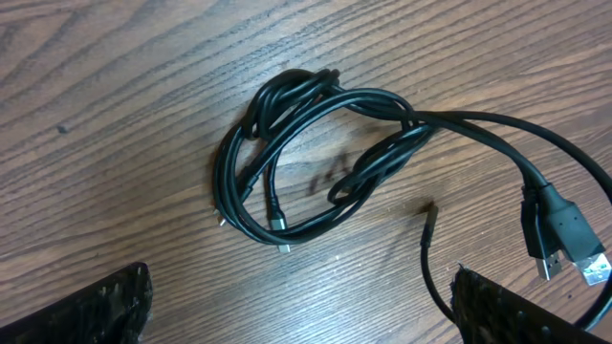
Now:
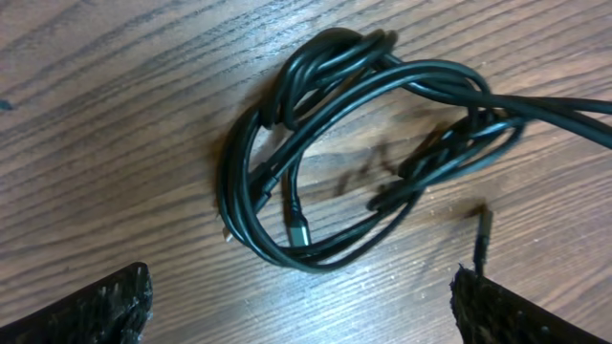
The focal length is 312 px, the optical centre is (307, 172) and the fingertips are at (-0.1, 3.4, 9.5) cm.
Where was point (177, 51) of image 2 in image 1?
[184, 88]
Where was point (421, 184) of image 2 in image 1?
[361, 175]
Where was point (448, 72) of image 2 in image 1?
[378, 96]
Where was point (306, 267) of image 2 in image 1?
[284, 240]
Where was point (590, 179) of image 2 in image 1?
[521, 180]
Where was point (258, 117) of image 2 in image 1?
[240, 131]
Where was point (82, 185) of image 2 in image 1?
[112, 188]
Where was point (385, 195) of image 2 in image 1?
[338, 187]
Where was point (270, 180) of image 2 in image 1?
[251, 177]
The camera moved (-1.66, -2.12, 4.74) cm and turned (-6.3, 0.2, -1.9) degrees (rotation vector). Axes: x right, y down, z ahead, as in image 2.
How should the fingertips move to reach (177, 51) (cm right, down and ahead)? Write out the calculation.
In image 1: (184, 88)
Lens distortion: small
Without the rotation = (184, 88) rotated by (6.3, -0.2, 1.9) degrees = (182, 45)
Disparity in y = 45 - 51 = -6 px, too small to triangulate
Estimated depth: about 14.2 cm
Right of the camera = (x - centre x) * depth / focal length = (177 - 307) * 14.2 / 312 = -5.9 cm
Down from the camera = (y - centre y) * depth / focal length = (51 - 172) * 14.2 / 312 = -5.5 cm
From the fingertips = (right, down, depth) - fingertips = (-5.9, -5.5, 14.2) - (-0.1, 3.4, 9.5) = (-5.8, -8.9, 4.7) cm
If I closed now, would that point be between the fingertips? no
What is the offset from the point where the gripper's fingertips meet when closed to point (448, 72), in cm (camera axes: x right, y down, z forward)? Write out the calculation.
In image 1: (378, 96)
Lens distortion: small
Without the rotation = (378, 96) rotated by (6.3, -0.2, 1.9) degrees = (382, 61)
Disparity in x = 382 - 448 = -66 px
Pixels from centre = 382 - 307 = 75 px
Depth = (focal length * move right - pixels from centre * move ahead) / disparity = (312 * (-1.66) - 75 * 4.74) / (-66) = (-517.92 - 355.5) / (-66) = -873.42 / (-66) = 13.2 cm
Right of the camera: about 6.1 cm
Down from the camera: about -4.3 cm
From the fingertips = (right, down, depth) - fingertips = (6.1, -4.3, 13.2) - (-0.1, 3.4, 9.5) = (6.2, -7.7, 3.7) cm
If I closed now, would that point be between the fingertips? no
